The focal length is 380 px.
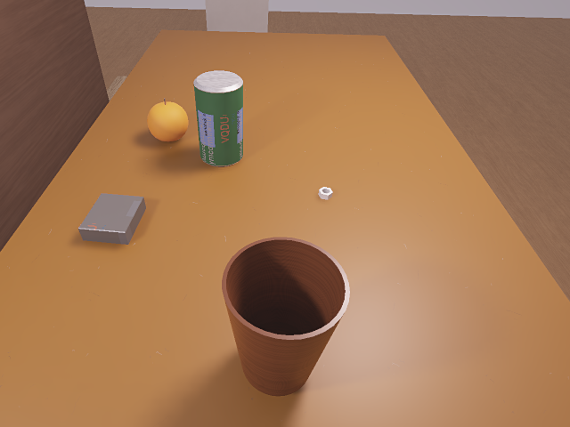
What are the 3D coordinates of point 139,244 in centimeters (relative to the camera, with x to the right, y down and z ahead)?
(-17.1, 3.6, 43.4)

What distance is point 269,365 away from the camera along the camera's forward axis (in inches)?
10.62

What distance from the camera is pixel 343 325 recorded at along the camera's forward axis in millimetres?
376

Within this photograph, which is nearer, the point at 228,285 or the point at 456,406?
the point at 228,285

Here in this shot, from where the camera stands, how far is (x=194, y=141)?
0.609m

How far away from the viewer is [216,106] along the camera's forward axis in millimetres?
492

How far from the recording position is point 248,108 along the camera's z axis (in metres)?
0.709

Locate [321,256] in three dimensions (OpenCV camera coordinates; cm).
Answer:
(2.7, 3.3, 29.5)

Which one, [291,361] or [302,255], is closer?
[291,361]

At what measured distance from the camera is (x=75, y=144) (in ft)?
3.175

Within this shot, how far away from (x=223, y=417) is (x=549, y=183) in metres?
2.325

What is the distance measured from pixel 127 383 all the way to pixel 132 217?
0.193 m

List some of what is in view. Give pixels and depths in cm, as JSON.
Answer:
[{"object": "can", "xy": [219, 117], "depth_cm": 50.3}, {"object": "cup", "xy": [284, 305], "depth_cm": 34.1}, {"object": "box", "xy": [113, 219], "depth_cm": 43.2}]

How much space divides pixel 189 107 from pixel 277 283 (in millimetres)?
486

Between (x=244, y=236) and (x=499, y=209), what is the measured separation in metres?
0.339

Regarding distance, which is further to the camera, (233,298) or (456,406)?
(456,406)

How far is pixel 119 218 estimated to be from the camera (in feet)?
1.423

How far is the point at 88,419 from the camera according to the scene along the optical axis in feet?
0.953
